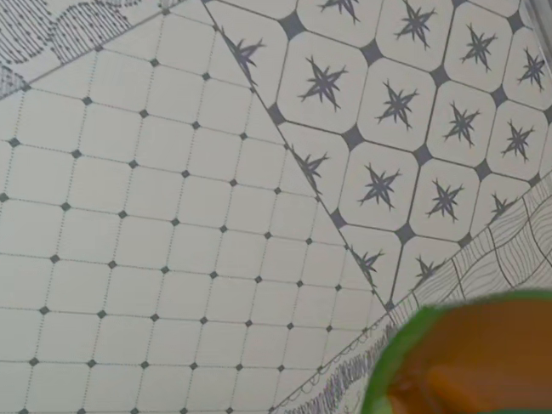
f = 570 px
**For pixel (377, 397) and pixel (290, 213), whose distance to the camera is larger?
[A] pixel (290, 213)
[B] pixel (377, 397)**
A

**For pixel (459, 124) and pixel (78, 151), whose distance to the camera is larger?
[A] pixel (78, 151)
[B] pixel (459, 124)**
B

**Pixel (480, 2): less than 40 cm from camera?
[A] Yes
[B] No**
B

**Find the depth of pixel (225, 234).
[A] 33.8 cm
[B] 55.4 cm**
B

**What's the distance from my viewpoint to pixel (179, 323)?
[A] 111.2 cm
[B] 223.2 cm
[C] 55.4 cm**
C

